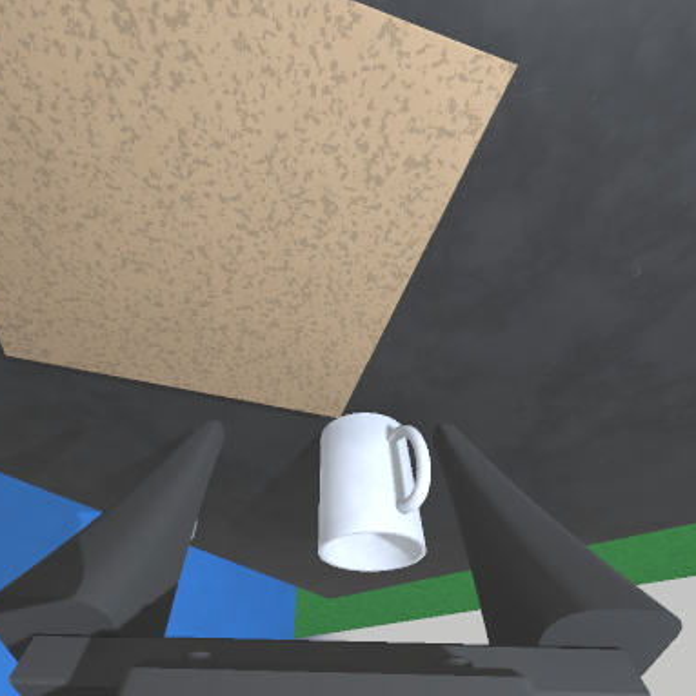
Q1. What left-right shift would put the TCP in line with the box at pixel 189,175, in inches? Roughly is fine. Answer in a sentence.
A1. The side-to-side move that centers the gripper on the box at pixel 189,175 is 3 inches left.

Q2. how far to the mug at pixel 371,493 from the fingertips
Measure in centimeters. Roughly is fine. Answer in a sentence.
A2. Distance from the claw tips to the mug at pixel 371,493 is estimated at 18 centimeters.

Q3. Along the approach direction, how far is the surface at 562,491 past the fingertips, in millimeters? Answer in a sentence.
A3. Along the gripper's pointing direction, the surface at 562,491 lies ahead of the fingertips by 212 millimeters.

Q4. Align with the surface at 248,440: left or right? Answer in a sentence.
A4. The side of the gripper that the surface at 248,440 is on is the left.

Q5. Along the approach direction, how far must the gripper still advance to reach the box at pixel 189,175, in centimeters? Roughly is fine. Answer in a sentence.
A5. For the fingertips to be even with the box at pixel 189,175, the arm must advance 11 centimeters.

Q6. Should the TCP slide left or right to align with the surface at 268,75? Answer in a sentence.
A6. With the gripper as reference, the surface at 268,75 sits to the left.

